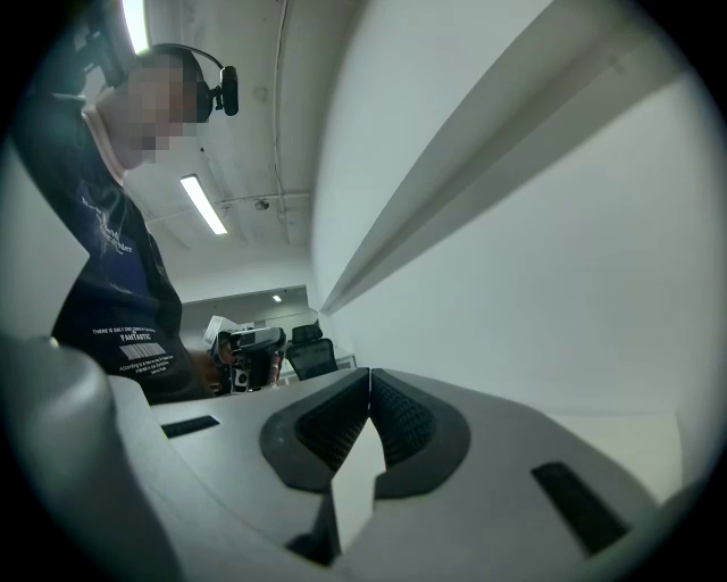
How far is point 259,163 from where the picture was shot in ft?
5.776

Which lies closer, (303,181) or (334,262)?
(334,262)

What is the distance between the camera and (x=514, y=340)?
0.368 metres

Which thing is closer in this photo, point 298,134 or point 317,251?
point 298,134

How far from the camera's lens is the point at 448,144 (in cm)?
33.8

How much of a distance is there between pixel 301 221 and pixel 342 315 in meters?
2.028

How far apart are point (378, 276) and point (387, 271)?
0.422 feet

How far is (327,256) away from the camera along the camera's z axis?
5.407 feet

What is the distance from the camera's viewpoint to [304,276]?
361.0 centimetres

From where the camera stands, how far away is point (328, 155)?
3.912 ft

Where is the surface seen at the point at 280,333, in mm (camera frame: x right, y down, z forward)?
(-146, 78, 257)

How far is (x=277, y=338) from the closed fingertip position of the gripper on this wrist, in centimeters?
20.6

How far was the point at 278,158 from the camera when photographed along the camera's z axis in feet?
5.364

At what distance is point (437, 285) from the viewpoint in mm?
627

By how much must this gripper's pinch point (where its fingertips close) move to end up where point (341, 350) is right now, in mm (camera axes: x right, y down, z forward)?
(-382, 863, 2216)

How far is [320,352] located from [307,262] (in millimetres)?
2521

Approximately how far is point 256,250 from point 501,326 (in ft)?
13.849

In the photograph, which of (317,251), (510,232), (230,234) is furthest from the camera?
(230,234)

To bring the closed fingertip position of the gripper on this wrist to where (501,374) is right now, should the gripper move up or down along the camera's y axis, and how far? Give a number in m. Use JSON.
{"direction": "down", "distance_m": 0.210}

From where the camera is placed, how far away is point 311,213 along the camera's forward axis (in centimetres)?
251.4

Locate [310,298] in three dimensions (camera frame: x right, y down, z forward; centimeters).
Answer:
(-123.5, 26.1, 352.2)

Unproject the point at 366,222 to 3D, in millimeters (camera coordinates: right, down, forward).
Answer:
(-11, -281, 724)

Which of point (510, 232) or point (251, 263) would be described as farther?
point (251, 263)

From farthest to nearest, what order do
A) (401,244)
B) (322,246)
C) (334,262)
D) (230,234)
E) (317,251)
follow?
1. (230,234)
2. (317,251)
3. (322,246)
4. (334,262)
5. (401,244)

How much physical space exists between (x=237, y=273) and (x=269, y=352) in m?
3.878

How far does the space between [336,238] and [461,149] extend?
1013 mm

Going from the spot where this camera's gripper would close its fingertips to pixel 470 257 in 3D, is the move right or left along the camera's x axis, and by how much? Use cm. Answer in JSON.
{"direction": "right", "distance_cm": 32.0}
